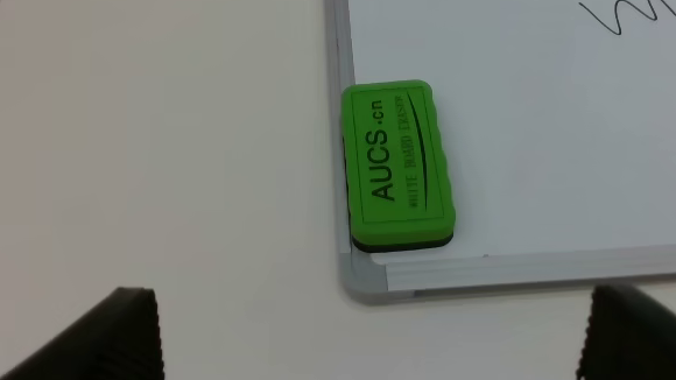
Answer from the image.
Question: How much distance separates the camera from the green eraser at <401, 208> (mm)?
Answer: 393 millimeters

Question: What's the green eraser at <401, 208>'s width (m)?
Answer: 0.057 meters

